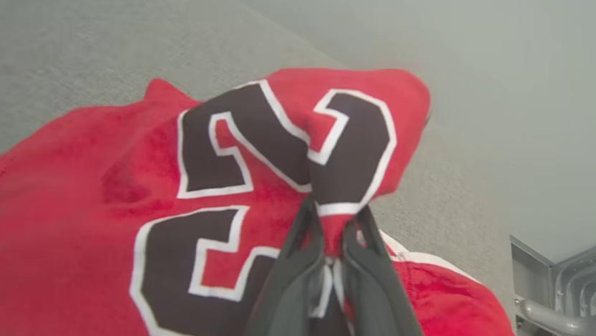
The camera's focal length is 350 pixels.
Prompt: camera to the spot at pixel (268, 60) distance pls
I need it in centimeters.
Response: 34.3 cm.

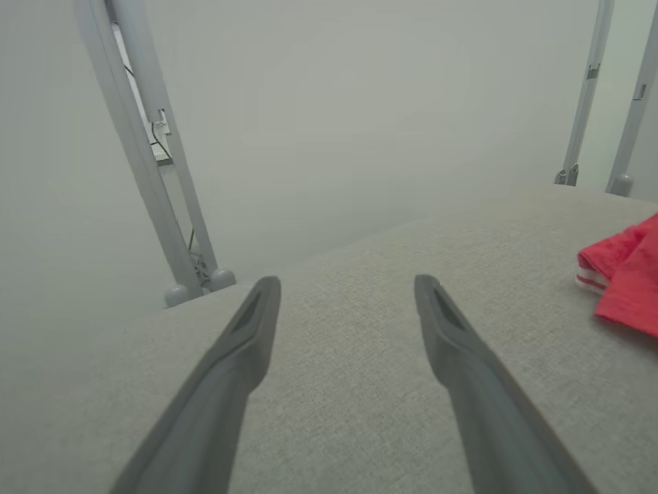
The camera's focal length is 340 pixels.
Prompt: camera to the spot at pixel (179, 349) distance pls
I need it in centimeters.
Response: 24.6 cm.

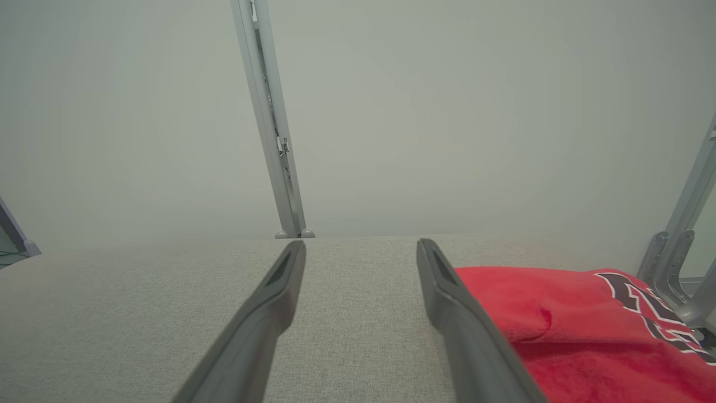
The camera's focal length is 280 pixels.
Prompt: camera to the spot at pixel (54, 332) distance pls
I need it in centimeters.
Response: 31.4 cm.

